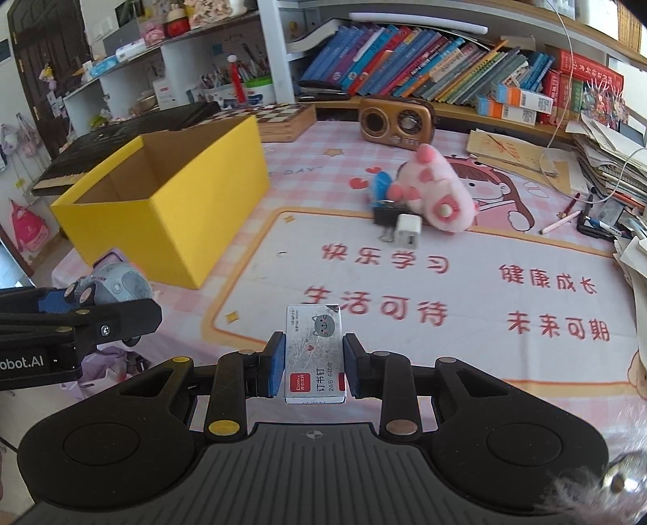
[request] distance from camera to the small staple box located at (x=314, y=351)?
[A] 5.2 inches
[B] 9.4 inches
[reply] [A]
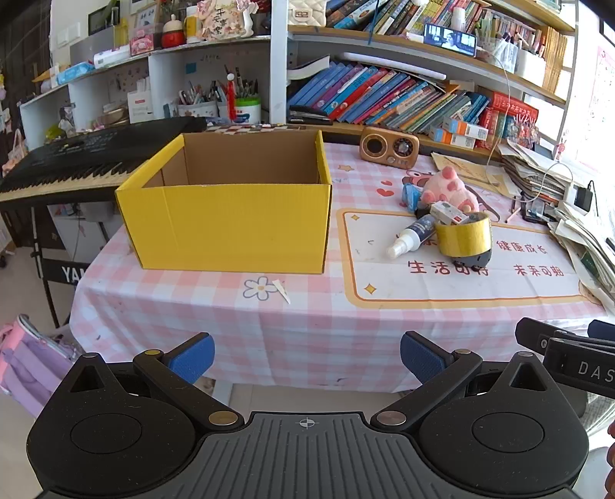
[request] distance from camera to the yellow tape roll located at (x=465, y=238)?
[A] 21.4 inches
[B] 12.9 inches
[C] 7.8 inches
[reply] [B]
